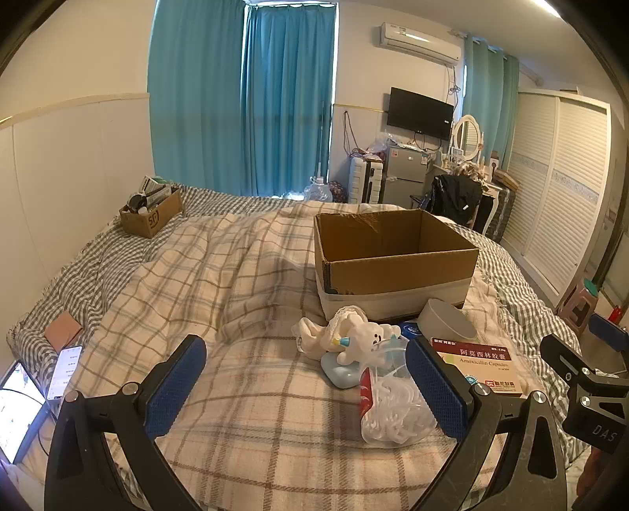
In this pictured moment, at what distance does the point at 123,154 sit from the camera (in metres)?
0.703

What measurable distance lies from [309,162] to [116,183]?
2114 millimetres

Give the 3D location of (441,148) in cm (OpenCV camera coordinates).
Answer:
(150.1, -132.5, 213.2)

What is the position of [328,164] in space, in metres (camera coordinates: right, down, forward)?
(0.247, -1.126, 2.458)

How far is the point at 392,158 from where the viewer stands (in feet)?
6.564

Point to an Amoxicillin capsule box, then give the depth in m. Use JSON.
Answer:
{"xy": [479, 366], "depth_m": 0.181}

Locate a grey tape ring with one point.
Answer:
(448, 318)

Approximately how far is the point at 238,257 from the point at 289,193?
221.5 cm

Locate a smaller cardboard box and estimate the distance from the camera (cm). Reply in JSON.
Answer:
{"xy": [151, 212], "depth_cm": 67.1}

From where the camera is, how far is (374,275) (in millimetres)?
273

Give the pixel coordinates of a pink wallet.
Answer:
[63, 332]

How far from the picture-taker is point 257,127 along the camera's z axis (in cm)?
227.0

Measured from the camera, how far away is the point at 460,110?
1.855 meters

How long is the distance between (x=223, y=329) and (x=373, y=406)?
310mm

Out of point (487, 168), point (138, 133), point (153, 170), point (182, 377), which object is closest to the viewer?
point (182, 377)

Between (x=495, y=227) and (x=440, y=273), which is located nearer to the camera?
(x=440, y=273)

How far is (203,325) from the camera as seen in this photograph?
1.371 feet

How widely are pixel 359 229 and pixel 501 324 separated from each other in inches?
14.49

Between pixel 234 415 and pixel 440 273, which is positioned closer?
pixel 234 415

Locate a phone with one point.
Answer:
[65,372]

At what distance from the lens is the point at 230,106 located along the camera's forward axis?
1.804 m

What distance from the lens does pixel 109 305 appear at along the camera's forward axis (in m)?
0.402
